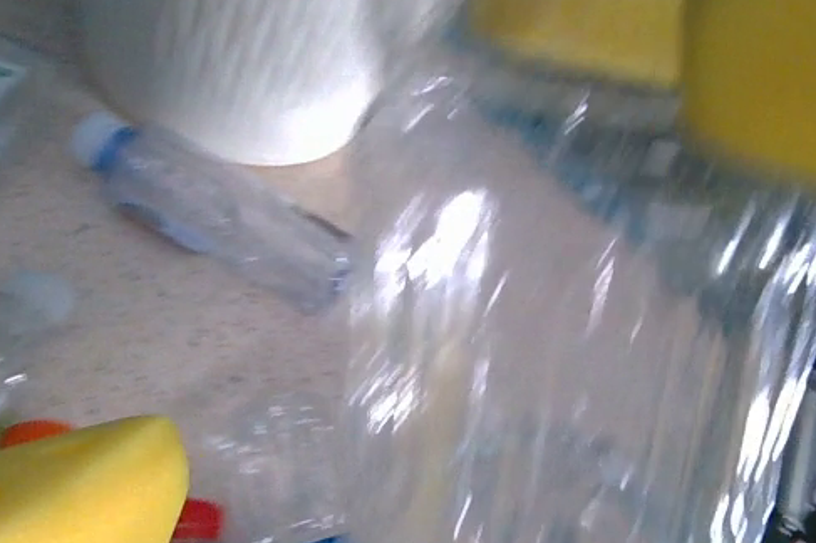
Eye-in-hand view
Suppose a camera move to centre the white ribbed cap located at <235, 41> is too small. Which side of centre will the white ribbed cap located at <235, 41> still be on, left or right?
Left.
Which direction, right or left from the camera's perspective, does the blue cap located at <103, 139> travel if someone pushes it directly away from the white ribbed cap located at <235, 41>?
Left.
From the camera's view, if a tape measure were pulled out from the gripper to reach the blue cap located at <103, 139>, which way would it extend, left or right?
Left.
